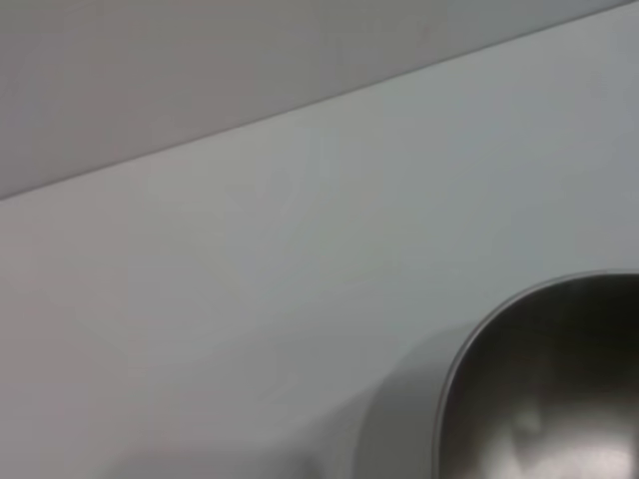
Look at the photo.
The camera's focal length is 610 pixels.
How far is the spot at pixel column 328, row 86 from me, looking through this camera, in centimetres? Tell me briefly. 50.5 cm or so.
How far is the bowl at column 559, row 389 from me, looking through this camera, in centimetres? Tell me briefly. 29.2 cm or so.
How far is the spot at pixel column 504, row 314 from me, looking through this camera, in centimetres? Tell me briefly. 26.8 cm or so.
How far is the spot at pixel column 356, row 59 from me, looking through this camera, in centimetres? Tell me briefly. 50.2 cm or so.
